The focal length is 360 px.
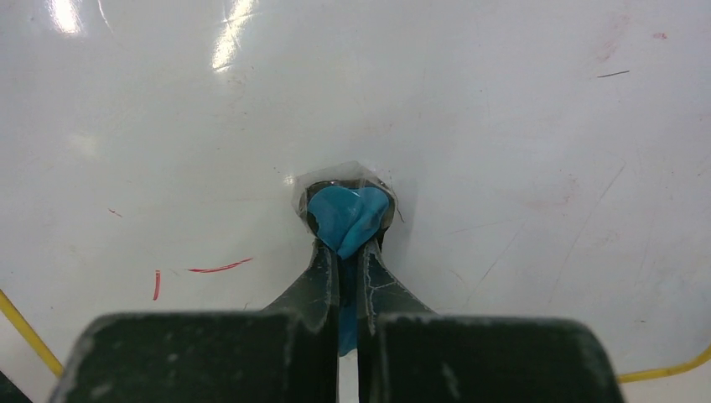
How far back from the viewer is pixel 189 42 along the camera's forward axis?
4.96 inches

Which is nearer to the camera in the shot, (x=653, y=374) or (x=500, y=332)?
(x=500, y=332)

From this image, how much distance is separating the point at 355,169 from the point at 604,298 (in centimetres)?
13.8

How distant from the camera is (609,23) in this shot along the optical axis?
126mm

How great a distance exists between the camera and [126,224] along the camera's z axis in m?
0.156

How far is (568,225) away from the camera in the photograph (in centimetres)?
16.0

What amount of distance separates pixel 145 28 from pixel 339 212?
92 mm

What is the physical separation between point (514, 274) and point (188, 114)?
0.156 metres

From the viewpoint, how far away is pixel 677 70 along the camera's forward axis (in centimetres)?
13.3

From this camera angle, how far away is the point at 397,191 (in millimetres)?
153

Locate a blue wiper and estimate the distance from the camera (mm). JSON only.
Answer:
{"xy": [346, 214], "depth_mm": 125}

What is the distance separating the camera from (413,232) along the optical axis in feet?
0.528

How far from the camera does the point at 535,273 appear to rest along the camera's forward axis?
0.553 ft

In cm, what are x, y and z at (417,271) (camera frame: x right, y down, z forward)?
(3.0, 3.2, 16.9)

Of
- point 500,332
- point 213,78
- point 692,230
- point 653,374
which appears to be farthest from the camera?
point 653,374

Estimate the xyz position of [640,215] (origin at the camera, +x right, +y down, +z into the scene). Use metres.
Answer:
(0.127, 0.006, 0.159)

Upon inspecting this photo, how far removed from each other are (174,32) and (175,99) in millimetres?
23

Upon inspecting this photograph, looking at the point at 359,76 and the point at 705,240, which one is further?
the point at 705,240
